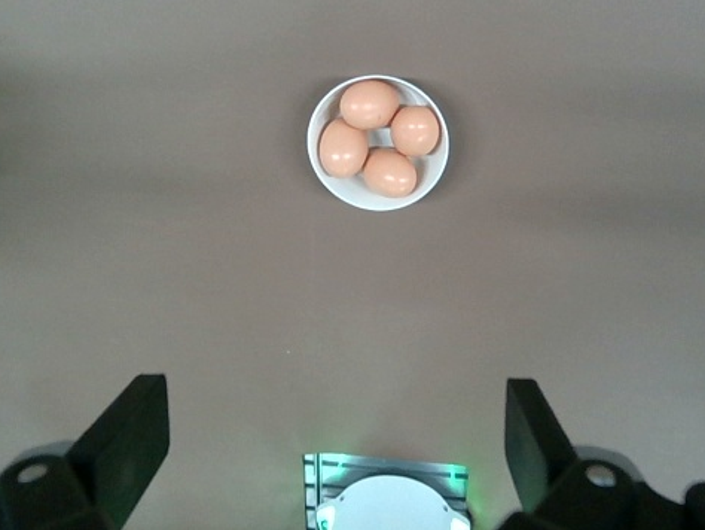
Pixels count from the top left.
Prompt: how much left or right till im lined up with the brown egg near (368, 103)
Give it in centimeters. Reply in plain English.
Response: Roughly 0.4 cm to the right for the brown egg near (368, 103).

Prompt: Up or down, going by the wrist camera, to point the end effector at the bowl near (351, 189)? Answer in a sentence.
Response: Go up to aim at the bowl.

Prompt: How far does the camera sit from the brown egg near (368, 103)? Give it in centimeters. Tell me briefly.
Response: Around 47.2 cm.

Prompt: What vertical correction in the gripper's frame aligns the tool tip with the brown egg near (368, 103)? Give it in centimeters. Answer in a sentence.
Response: The TCP, moving up or down in gripper coordinates to center on the brown egg near (368, 103), needs to go 8.7 cm up.

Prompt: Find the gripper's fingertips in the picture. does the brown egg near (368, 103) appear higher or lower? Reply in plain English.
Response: In the picture, the brown egg near (368, 103) appears higher than the gripper's fingertips.

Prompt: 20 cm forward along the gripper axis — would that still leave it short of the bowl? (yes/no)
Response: yes

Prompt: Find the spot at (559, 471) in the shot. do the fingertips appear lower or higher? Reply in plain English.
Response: The fingertips are higher in the shot.

